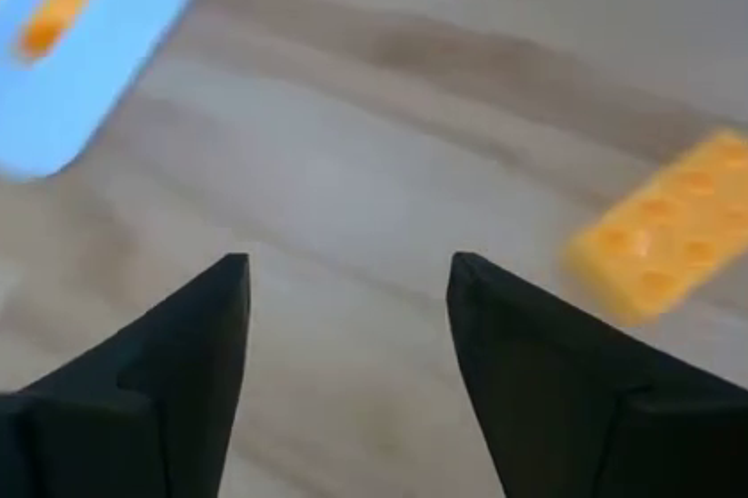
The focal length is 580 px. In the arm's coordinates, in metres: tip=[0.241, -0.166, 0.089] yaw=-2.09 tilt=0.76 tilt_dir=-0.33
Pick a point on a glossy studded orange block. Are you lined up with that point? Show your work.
Glossy studded orange block: at (722, 196)
Spot straight below the gripper: (378, 337)
Error right in the image ≈ 0.108 m
Error up in the image ≈ 0.037 m
Image right, in the arm's axes = (cos(yaw), sin(yaw)) = (cos(-2.09), sin(-2.09)) = (-0.496, -0.868)
Image up, in the arm's axes = (-sin(yaw), cos(yaw)) = (0.868, -0.496)
Move = error right * image right + error up * image up = 0.108 * (-0.496, -0.868) + 0.037 * (0.868, -0.496) = (-0.021, -0.112) m
New position = tip + move = (0.241, -0.166) + (-0.021, -0.112) = (0.220, -0.278) m
Length of the move = sqrt((-0.021)^2 + (-0.112)^2) = 0.114 m
Lined up (within 0.02 m)? 0.114 >= 0.02, so no
